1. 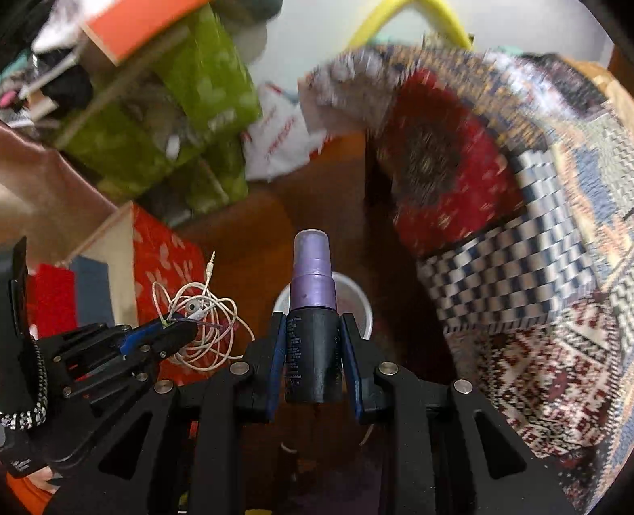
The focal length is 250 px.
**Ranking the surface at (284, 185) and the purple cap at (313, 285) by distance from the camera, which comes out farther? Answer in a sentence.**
Between the surface at (284, 185) and the purple cap at (313, 285), the one lying at greater depth is the surface at (284, 185).

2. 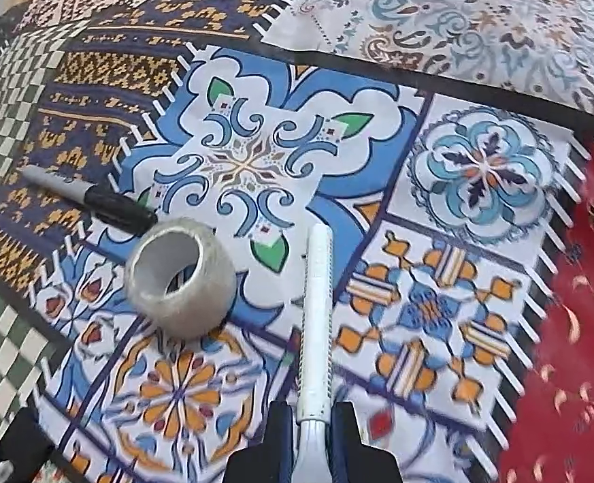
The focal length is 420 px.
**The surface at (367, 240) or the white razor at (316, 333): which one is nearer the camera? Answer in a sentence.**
For the surface at (367, 240) versus the white razor at (316, 333), closer to the camera is the white razor at (316, 333).

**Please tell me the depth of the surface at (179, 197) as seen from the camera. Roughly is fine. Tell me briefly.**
The camera depth at the surface at (179, 197) is 18 cm.

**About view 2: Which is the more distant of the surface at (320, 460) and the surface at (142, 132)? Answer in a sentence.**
Between the surface at (142, 132) and the surface at (320, 460), the one that lies farther from the camera is the surface at (142, 132).

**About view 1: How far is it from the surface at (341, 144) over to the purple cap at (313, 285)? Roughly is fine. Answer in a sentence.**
A straight line from the surface at (341, 144) to the purple cap at (313, 285) would be 83 cm long.

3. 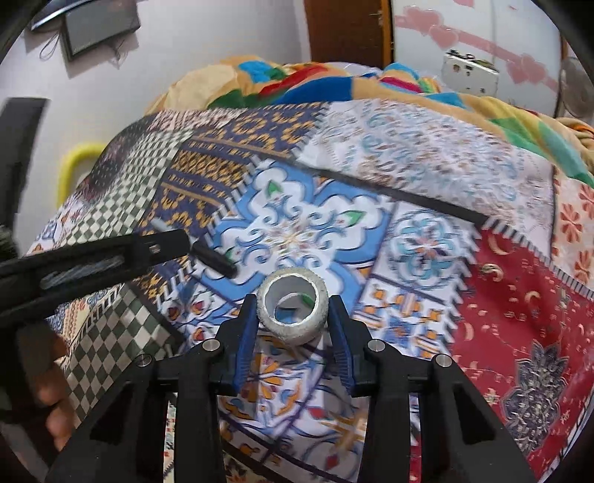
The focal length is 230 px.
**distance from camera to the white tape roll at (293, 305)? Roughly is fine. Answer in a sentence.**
The z-distance from the camera to the white tape roll at (293, 305) is 14 cm.

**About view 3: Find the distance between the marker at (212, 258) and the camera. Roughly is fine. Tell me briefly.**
The camera depth at the marker at (212, 258) is 18 cm.

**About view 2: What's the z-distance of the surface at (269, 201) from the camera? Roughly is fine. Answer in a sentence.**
The surface at (269, 201) has a depth from the camera of 17 cm.

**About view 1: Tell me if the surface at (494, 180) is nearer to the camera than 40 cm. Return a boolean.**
True

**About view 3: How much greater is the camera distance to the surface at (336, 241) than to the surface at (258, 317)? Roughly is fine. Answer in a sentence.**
Taking the surface at (258, 317) as the reference, the surface at (336, 241) is farther away by 6 cm.

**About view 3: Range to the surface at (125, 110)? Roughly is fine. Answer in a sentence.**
The surface at (125, 110) has a depth from the camera of 79 cm.

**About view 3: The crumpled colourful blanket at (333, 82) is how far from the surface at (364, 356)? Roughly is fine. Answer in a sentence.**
From the surface at (364, 356) to the crumpled colourful blanket at (333, 82) it is 29 cm.

